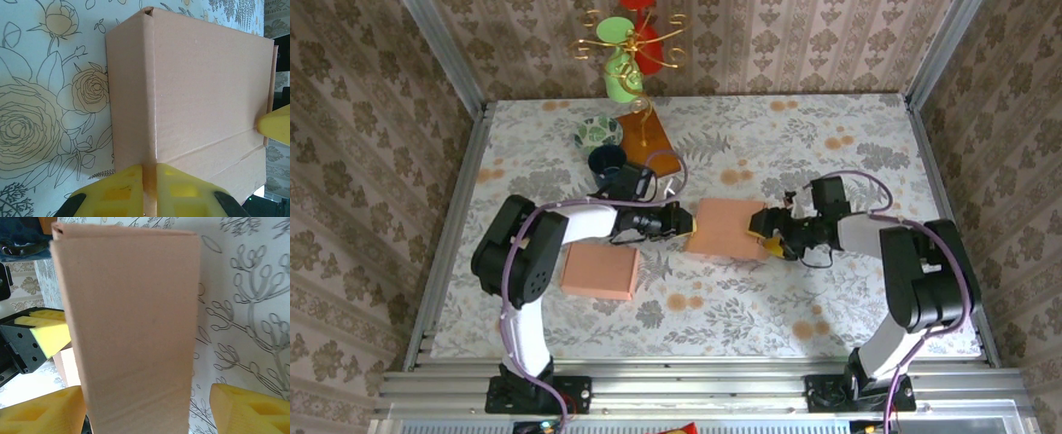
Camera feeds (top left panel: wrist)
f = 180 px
The forward offset of the box at pixel <203, 90> from the gripper's fingertips along the gripper's axis is 2.7 cm.
To center the box at pixel <203, 90> on the tool axis, the gripper moves 3.1 cm to the right and 3.7 cm up.
